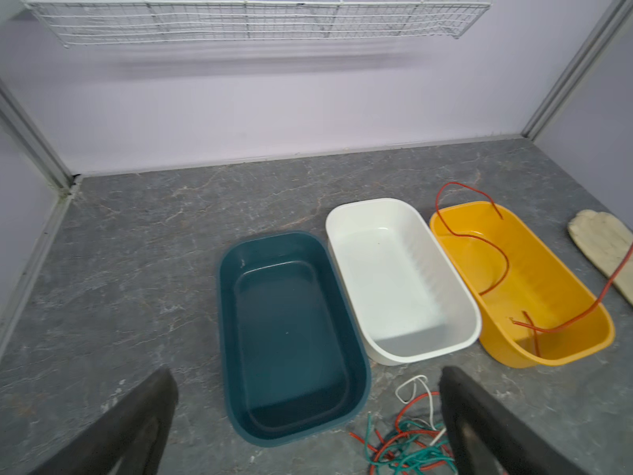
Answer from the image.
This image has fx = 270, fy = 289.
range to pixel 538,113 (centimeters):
75
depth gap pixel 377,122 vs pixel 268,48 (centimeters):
17
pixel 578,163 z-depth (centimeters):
71
